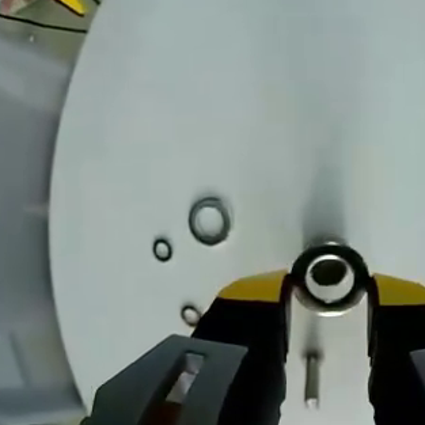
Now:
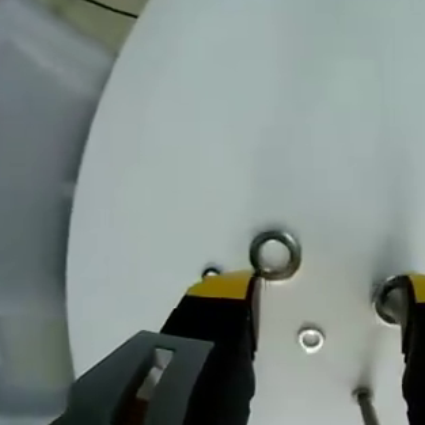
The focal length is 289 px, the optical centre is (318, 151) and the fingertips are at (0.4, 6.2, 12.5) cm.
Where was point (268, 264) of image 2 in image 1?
[204, 231]
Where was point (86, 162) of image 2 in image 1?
[55, 177]
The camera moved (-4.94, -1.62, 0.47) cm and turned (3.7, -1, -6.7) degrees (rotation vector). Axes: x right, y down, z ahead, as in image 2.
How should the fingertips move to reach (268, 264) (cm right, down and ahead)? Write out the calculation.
In image 1: (204, 231)
Lens distortion: too large to triangulate
Estimated depth ≈ 18.3 cm
Right of the camera ≈ -3.4 cm
Down from the camera ≈ 7.7 cm
Offset = (right, down, depth) − fingertips = (-3.4, 7.7, 18.3) − (0.4, 6.2, 12.5) = (-3.8, 1.5, 5.8) cm
Would closing now pinch that exact spot? no
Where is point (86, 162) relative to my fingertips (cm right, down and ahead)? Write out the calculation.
In image 1: (55, 177)
Lens distortion: too large to triangulate
Estimated depth ≈ 20.3 cm
Right of the camera ≈ -21.4 cm
Down from the camera ≈ 1.0 cm
Offset = (right, down, depth) − fingertips = (-21.4, 1.0, 20.3) − (0.4, 6.2, 12.5) = (-21.8, -5.2, 7.8) cm
Would closing now pinch that exact spot? no
